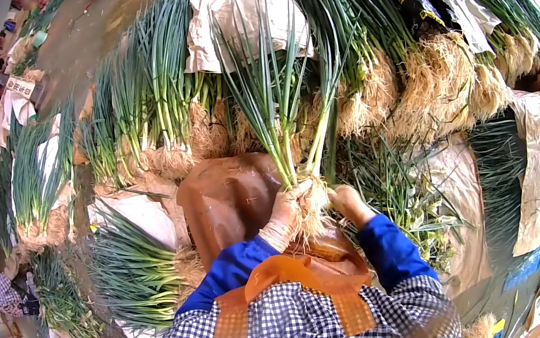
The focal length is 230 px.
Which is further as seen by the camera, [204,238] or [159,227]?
[159,227]

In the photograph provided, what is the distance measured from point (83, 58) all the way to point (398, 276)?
242.7 centimetres

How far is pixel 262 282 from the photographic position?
1.053 feet

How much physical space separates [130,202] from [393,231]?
39.75 inches

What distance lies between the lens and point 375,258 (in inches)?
16.98

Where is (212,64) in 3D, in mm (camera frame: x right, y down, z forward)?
(-155, -285, 556)

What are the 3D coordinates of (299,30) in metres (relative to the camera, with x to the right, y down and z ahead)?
(0.081, -0.382, 0.537)

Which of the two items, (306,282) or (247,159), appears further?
(247,159)

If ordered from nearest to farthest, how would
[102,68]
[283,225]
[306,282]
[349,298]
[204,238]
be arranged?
1. [349,298]
2. [306,282]
3. [283,225]
4. [204,238]
5. [102,68]

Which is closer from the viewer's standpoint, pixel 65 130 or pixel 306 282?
pixel 306 282

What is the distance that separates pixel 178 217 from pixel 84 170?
0.856 m

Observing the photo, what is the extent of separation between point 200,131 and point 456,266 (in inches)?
47.29

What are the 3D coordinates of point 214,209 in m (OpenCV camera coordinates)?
(-0.125, 0.090, 0.499)

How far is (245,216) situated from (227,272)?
173 millimetres

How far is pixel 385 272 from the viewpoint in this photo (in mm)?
400

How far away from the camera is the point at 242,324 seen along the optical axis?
0.234 metres

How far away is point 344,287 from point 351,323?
8.1 centimetres

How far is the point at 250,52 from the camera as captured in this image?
21.08 inches

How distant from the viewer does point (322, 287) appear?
12.16 inches

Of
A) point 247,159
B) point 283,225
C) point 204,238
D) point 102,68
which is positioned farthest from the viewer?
point 102,68

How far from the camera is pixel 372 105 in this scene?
1.724ft

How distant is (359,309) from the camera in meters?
0.234

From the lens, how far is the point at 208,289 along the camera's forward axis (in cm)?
38.3
